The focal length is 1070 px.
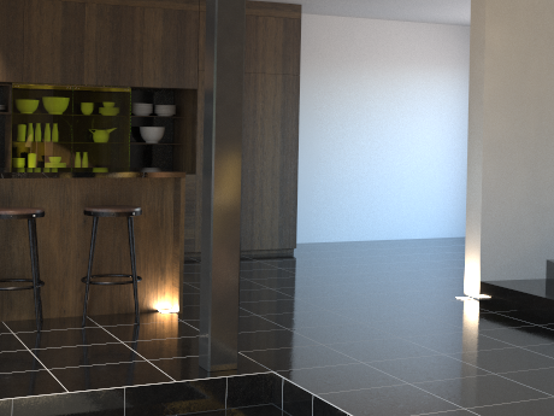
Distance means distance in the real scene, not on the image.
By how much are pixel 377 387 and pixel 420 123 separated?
774cm

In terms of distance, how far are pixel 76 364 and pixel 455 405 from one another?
226 cm

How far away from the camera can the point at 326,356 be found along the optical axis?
259 inches

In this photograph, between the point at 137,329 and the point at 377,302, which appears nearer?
the point at 137,329

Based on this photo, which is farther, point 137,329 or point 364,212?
point 364,212

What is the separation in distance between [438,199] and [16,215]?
23.5 ft

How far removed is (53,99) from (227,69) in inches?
209

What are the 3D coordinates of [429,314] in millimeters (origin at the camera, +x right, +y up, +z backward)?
(1143, -798, -8021)

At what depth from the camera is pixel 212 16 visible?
608cm

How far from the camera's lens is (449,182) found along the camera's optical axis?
44.0 ft

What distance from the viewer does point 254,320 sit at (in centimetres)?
777

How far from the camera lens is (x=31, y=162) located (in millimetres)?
10979

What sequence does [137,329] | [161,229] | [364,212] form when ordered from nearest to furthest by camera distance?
[137,329] < [161,229] < [364,212]

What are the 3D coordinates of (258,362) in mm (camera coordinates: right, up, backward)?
(-102, -903, -6428)

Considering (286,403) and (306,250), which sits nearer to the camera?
(286,403)

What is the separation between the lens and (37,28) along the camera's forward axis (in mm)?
10478

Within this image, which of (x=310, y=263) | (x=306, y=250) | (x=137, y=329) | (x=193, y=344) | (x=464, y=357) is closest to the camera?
(x=464, y=357)

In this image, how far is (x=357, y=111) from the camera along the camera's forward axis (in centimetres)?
1283

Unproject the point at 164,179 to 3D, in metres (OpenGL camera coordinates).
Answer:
(-0.82, 0.22, -8.08)

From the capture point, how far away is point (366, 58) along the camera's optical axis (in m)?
12.8

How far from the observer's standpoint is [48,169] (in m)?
8.01

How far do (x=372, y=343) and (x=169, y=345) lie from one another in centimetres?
129

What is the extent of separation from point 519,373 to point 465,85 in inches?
305
